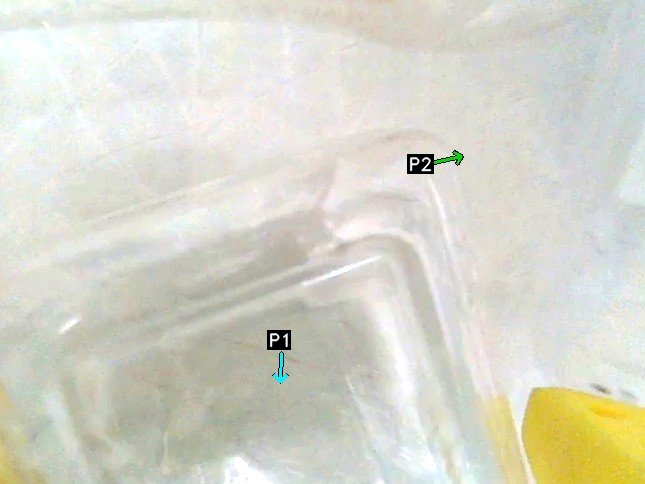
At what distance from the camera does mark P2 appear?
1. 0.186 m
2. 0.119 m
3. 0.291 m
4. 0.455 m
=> 2. 0.119 m
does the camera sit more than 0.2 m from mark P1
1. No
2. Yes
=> 1. No
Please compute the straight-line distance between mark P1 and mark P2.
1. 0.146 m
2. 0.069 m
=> 2. 0.069 m
